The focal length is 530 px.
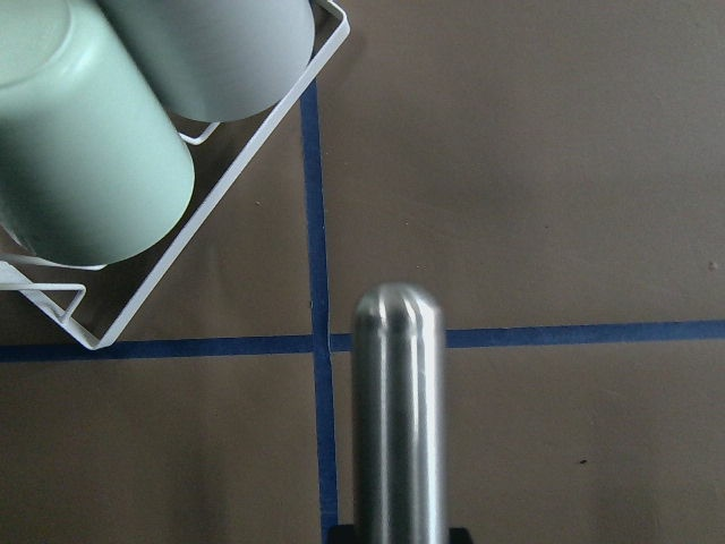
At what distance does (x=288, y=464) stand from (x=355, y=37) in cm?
23.6

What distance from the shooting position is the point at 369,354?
0.148 metres

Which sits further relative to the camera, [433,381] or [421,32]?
[421,32]

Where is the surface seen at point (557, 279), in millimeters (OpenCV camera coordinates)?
(103, 2, 278)

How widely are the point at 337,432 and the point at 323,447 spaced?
0.011 meters

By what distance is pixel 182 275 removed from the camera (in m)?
0.295

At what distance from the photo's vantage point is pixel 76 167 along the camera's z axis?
0.165 m

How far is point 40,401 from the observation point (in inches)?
11.88

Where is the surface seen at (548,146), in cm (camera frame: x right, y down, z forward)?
(9.8, -6.8, 27.8)

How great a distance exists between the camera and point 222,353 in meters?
0.293

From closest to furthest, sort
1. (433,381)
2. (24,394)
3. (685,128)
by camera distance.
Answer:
(433,381) < (685,128) < (24,394)

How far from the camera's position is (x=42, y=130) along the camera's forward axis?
0.152m

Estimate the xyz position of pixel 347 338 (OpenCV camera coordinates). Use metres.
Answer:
(-0.009, 0.035, 0.288)

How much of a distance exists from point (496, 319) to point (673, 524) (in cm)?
14.0

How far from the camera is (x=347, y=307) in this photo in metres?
0.287

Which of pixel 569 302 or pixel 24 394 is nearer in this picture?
pixel 569 302

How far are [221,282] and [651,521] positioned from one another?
0.861 ft

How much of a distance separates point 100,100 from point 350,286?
0.159 meters

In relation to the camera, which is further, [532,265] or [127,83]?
[532,265]

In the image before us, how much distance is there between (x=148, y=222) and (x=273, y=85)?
69 millimetres

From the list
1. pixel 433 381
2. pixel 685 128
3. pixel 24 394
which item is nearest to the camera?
pixel 433 381

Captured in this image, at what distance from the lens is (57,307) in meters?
0.298

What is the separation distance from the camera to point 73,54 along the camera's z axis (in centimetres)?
14.8
